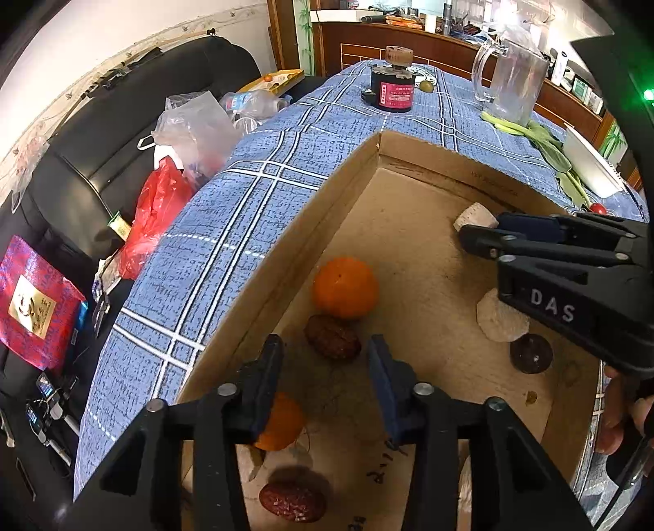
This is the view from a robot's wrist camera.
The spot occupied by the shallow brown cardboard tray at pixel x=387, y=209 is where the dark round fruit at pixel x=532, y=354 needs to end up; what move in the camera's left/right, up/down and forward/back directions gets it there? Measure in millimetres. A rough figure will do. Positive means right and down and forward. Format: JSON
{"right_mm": -73, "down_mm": -94, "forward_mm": 76}

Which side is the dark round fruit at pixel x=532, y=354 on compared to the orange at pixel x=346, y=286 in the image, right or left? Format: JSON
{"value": "right"}

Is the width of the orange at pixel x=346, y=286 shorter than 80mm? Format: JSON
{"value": true}

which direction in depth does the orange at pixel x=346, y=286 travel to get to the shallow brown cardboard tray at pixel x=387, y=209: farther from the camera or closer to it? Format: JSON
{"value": "farther"}

